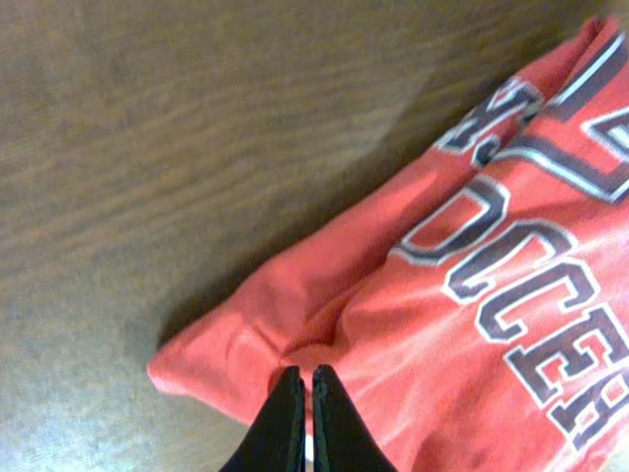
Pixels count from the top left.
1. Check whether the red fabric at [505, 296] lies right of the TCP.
yes
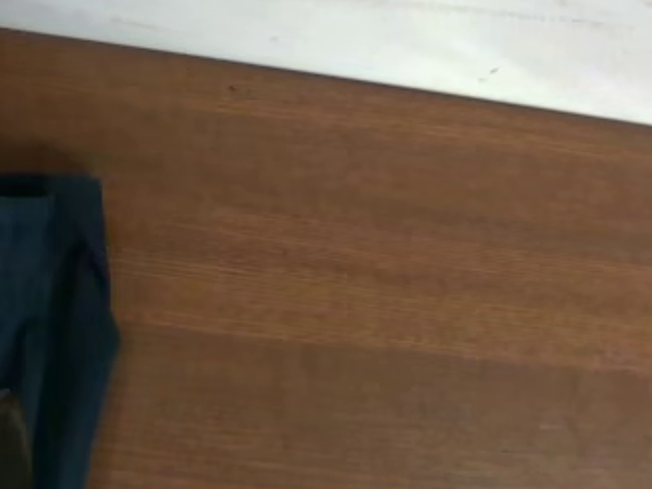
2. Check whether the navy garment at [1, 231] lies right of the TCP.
no
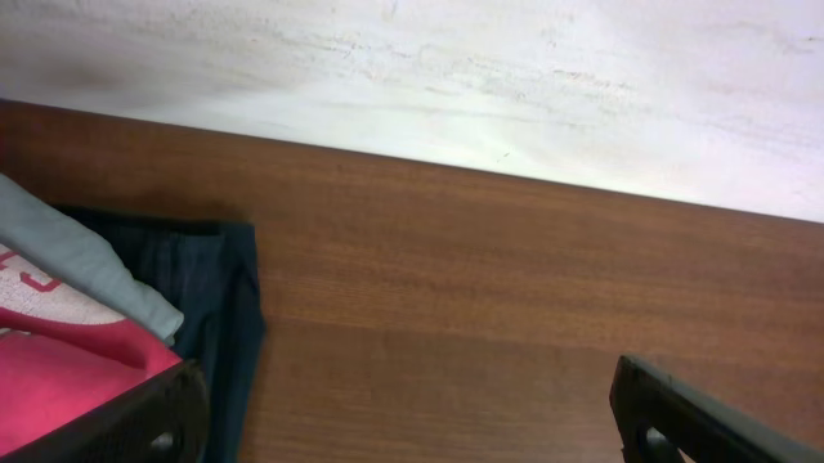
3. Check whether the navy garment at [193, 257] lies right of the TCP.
no
